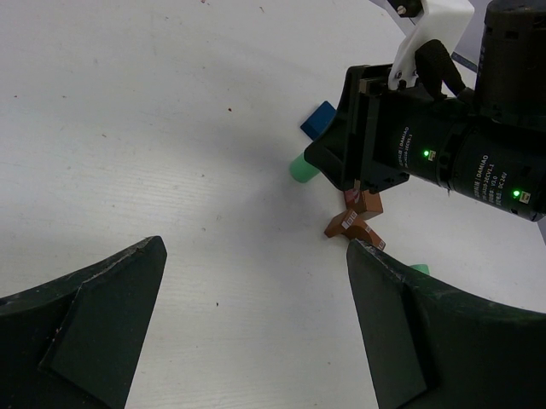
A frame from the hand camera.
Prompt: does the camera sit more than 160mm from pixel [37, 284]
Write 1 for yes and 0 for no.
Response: 1

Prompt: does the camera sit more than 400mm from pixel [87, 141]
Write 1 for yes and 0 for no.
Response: 0

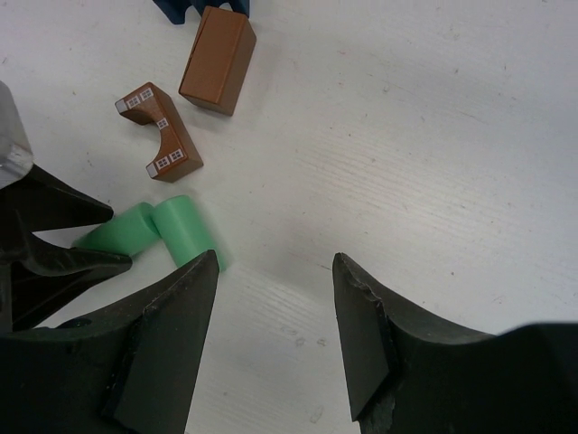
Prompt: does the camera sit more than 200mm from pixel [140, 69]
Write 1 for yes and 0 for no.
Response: 1

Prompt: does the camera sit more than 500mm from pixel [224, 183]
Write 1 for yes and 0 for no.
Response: 0

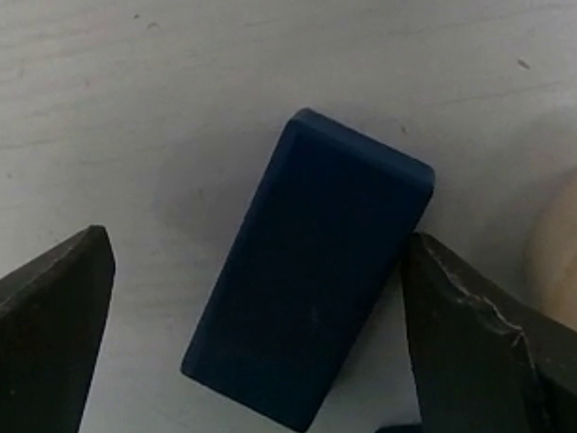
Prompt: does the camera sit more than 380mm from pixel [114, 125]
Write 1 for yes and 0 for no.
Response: 0

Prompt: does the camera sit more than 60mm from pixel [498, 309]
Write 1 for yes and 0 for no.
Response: 1

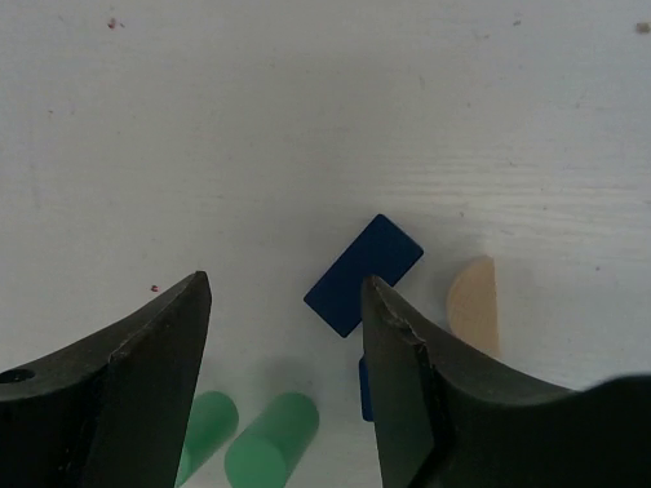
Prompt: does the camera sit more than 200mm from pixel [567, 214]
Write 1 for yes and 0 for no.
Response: 1

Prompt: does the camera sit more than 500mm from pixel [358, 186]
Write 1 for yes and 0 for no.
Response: 0

